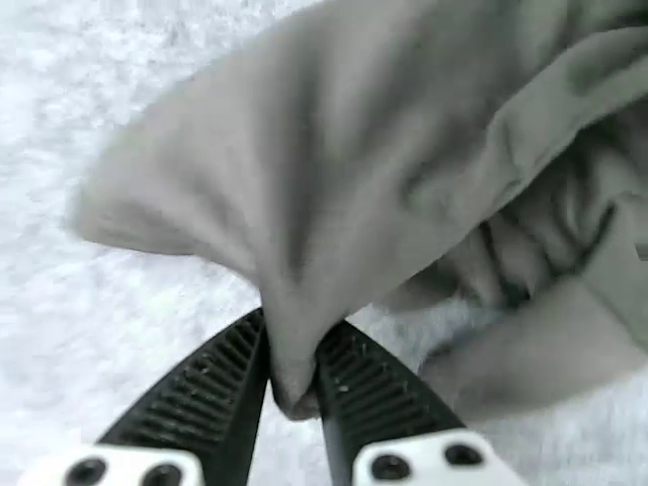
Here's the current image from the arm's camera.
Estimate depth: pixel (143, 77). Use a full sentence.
The estimated depth of pixel (143, 77) from the camera is 0.195 metres.
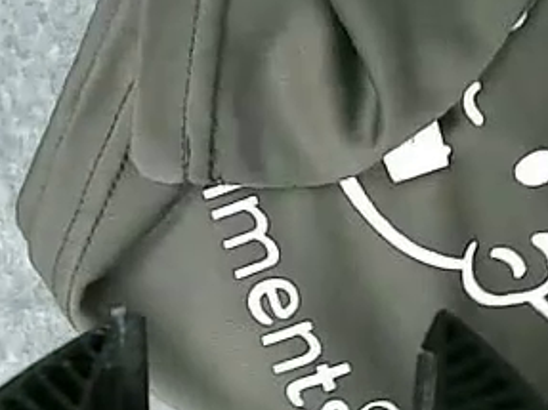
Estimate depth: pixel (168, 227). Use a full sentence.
The estimated depth of pixel (168, 227) from the camera is 0.224 metres.
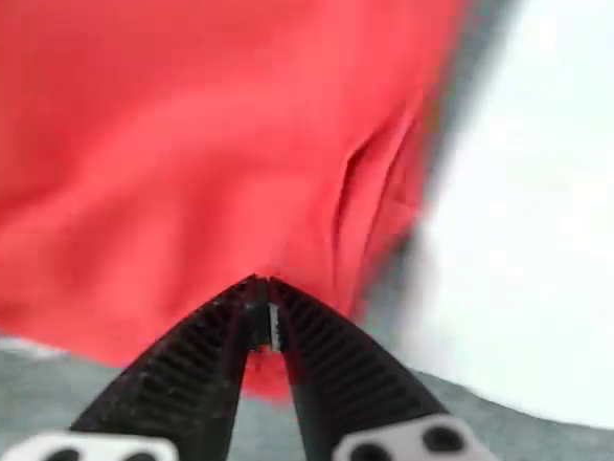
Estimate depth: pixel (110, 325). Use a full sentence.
The estimated depth of pixel (110, 325) from the camera is 0.140 metres.
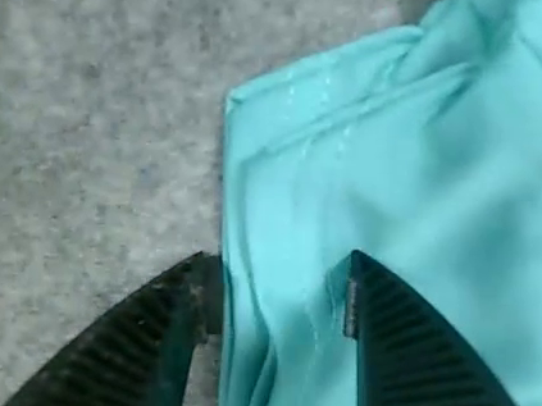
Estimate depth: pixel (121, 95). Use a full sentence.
The estimated depth of pixel (121, 95) from the camera is 0.105 metres.
